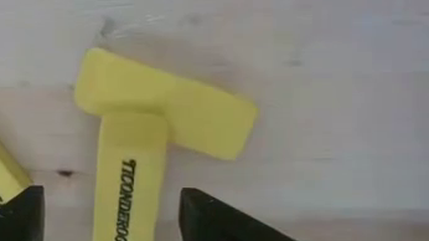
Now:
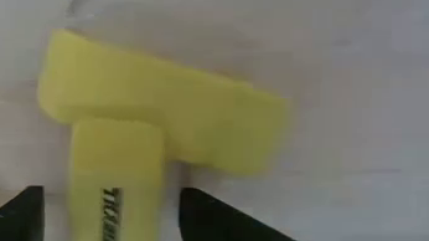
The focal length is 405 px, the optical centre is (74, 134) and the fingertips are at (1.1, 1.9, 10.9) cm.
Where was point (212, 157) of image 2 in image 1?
[201, 143]
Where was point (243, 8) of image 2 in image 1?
[227, 35]
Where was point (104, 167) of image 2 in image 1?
[124, 147]
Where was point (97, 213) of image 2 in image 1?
[117, 180]
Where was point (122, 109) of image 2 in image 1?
[137, 106]
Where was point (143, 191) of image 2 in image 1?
[151, 166]
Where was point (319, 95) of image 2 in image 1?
[279, 100]
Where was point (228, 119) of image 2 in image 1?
[213, 115]
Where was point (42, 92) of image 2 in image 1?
[78, 92]
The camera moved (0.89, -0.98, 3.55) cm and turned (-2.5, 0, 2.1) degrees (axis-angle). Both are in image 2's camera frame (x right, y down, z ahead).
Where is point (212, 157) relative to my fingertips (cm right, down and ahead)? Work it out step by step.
Match in image 1: (201, 143)
Lens distortion: small
Corrected for the turn = (201, 143) rotated by (2.5, 0, -2.1) degrees = (201, 121)
Shift in y = 121 - 157 = -36 px
Pixels from centre = 121 - 134 = -13 px
Depth = (focal length * move down - pixels from centre * move ahead) / shift = (405 * (-0.98) - (-13) * 3.55) / (-36) = (-396.9 - (-46.15)) / (-36) = -350.75 / (-36) = 9.7 cm
Right of the camera = (x - centre x) * depth / focal length = (212 - 74) * 9.7 / 405 = 3.3 cm
Down from the camera = (y - centre y) * depth / focal length = (157 - 134) * 9.7 / 405 = 0.6 cm
Offset = (right, down, depth) - fingertips = (3.3, 0.6, 9.7) - (1.1, 1.9, 10.9) = (2.2, -1.3, -1.2) cm
If I closed now, would that point be between the fingertips? maybe
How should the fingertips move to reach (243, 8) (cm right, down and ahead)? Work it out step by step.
Match in image 1: (227, 35)
Lens distortion: small
Corrected for the turn = (227, 35) rotated by (2.5, 0, -2.1) degrees = (225, 10)
Shift in x = 225 - 243 = -18 px
Pixels from centre = 225 - 74 = 151 px
Depth = (focal length * move right - pixels from centre * move ahead) / shift = (405 * 0.89 - 151 * 3.55) / (-18) = (360.45 - 536.05) / (-18) = -175.6 / (-18) = 9.8 cm
Right of the camera = (x - centre x) * depth / focal length = (243 - 74) * 9.8 / 405 = 4.1 cm
Down from the camera = (y - centre y) * depth / focal length = (8 - 134) * 9.8 / 405 = -3.0 cm
Offset = (right, down, depth) - fingertips = (4.1, -3.0, 9.8) - (1.1, 1.9, 10.9) = (3.0, -4.9, -1.1) cm
If I closed now, would that point be between the fingertips? no
